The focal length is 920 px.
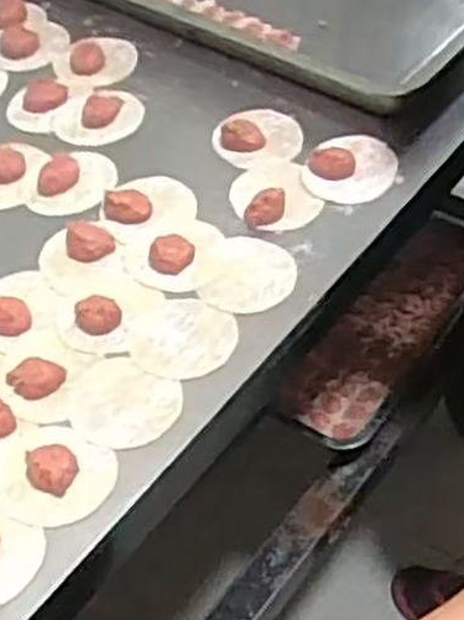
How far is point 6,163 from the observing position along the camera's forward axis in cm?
88.5

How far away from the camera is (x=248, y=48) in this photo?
92.9 cm

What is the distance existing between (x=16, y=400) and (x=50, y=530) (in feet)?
0.389

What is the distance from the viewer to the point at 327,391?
3.538 ft

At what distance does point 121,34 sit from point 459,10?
0.358 m

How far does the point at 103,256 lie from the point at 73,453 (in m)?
0.200

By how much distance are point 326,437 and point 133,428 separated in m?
0.399

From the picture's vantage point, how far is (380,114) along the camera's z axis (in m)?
0.839

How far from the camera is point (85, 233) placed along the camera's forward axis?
793 mm

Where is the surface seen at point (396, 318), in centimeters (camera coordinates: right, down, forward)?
(20.7, 1.2, 114.4)

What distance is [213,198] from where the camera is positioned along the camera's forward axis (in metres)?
0.829

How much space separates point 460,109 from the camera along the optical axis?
0.883m

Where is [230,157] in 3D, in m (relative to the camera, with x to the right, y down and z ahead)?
(0.000, -0.138, 0.866)

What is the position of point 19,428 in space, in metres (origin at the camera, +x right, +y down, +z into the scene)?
(-0.157, 0.089, 0.691)

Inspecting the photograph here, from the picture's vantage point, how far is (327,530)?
0.984 meters

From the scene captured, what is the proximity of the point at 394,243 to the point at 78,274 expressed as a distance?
26.8 cm

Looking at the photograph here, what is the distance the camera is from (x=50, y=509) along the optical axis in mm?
641
